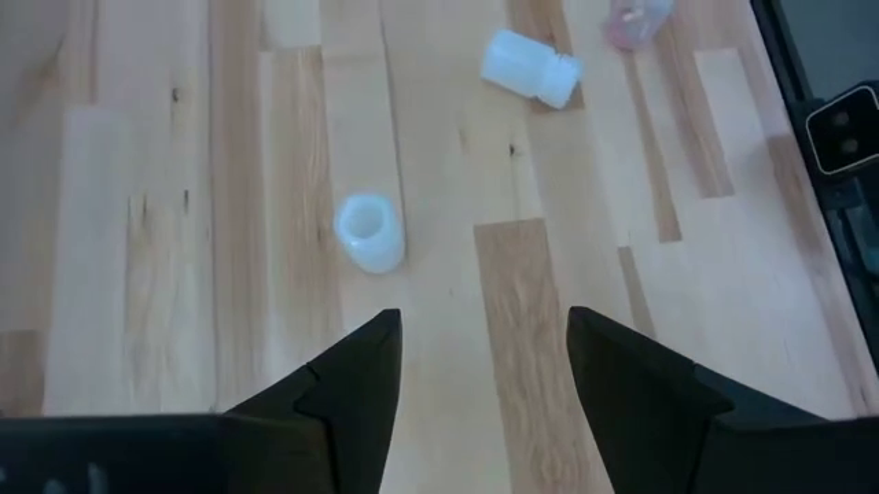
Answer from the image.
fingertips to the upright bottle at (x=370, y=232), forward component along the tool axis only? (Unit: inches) Roughly 4.8 in.
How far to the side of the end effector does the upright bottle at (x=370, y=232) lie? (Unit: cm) 4.8 cm to the left.
